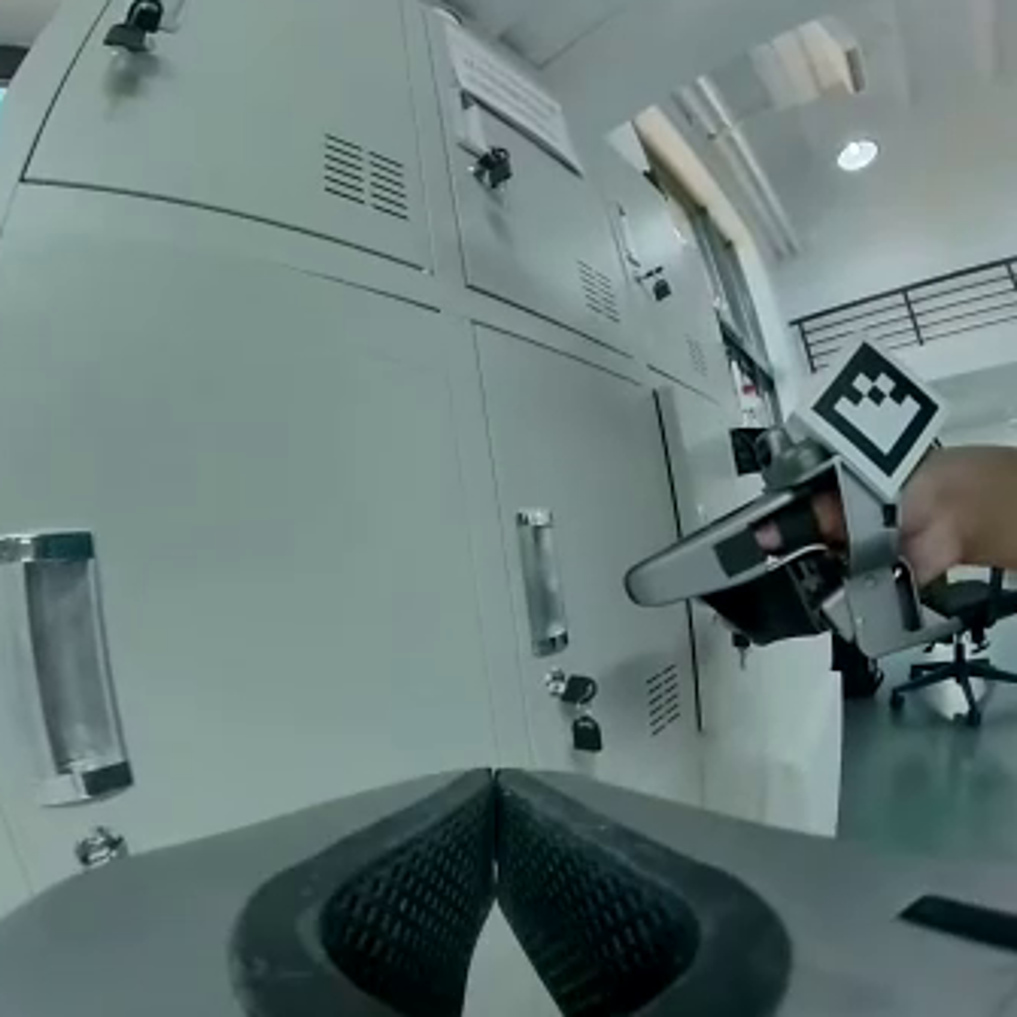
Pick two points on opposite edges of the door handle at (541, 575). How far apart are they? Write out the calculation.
True size ≈ 11.3 cm
Endpoints: (532, 508), (552, 652)
Size in the image = √((552 − 532)² + (652 − 508)²) = 145 px
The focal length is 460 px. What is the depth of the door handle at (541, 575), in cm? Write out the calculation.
Distance = focal length × true size ÷ size in the image = 460 × 11.3 ÷ 145 = 35.8 cm
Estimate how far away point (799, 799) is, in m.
0.815
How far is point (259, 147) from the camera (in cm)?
21.9
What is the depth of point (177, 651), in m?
0.178
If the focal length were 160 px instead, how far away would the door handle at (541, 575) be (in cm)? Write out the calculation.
Distance = focal length × true size ÷ size in the image = 160 × 11.3 ÷ 145 = 12.5 cm
